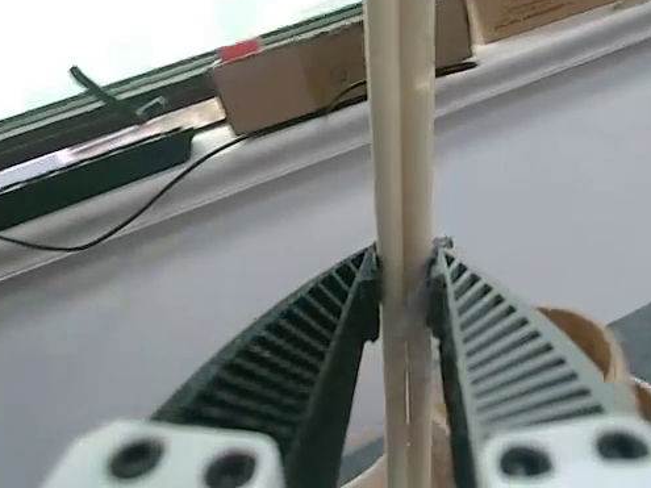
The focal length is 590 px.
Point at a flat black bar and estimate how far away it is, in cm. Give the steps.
Pixel: (75, 179)
Edges: (81, 162), (93, 197)
Apparent size = √((93 - 81)² + (197 - 162)²) = 37 px
Actual size ≈ 2.3 cm
Distance = focal length · actual size / apparent size = 590 · 2.3 / 37 = 36.7 cm
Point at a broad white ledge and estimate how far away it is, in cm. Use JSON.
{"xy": [583, 45], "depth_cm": 45.1}
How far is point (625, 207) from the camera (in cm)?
53.3
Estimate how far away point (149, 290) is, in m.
0.424
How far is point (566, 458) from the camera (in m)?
0.072
